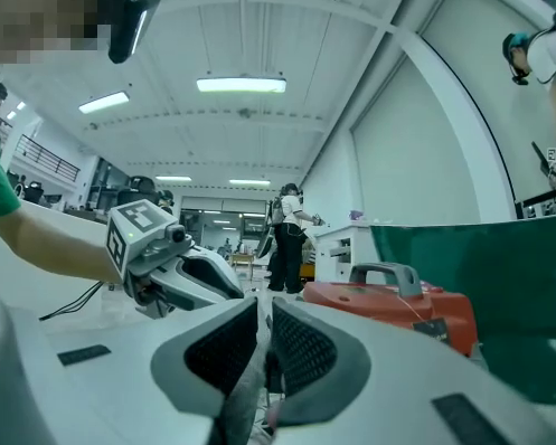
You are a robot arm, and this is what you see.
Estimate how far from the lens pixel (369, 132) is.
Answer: 211.7 centimeters.
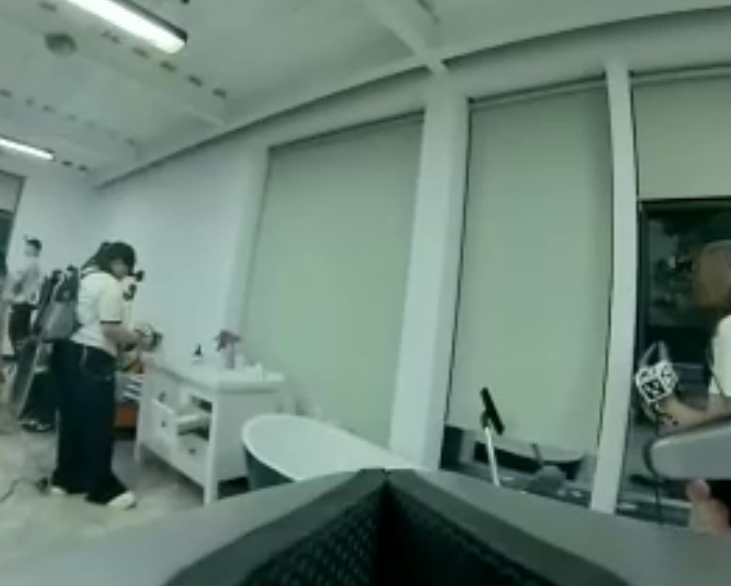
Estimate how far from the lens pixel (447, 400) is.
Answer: 221.1 centimeters.
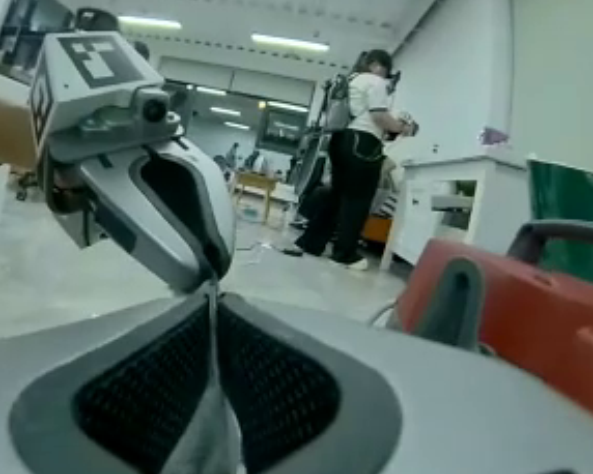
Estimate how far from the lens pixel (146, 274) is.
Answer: 109.1 centimeters.
